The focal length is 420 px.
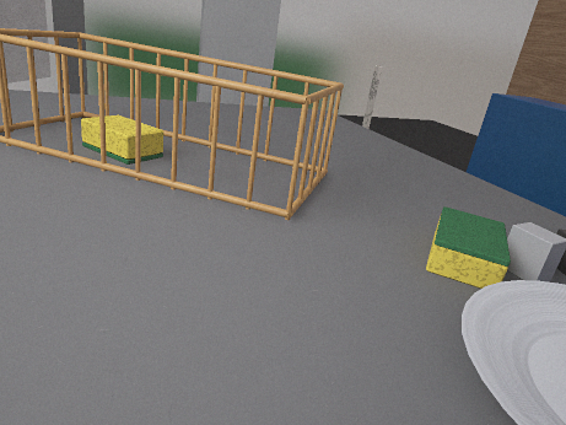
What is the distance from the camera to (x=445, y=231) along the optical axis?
394mm

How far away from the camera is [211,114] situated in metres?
0.633

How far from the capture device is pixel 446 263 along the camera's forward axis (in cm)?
37.7

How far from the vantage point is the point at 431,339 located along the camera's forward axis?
0.977 feet

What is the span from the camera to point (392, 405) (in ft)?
0.781

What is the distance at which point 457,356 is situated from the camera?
28.4cm

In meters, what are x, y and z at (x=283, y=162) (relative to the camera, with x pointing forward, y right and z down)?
(0.623, 0.001, -0.074)

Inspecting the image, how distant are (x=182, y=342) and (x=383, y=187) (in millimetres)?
413

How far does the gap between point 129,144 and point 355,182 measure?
0.307 meters

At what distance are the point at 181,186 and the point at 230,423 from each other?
30.8 cm

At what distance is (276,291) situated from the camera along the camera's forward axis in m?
0.326

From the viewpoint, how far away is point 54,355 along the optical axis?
241 mm

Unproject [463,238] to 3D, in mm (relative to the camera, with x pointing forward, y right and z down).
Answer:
(384, 169, 25)

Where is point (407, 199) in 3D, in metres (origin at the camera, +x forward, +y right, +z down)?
(0.566, 0.170, -0.018)

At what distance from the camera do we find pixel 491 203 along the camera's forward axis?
604 millimetres
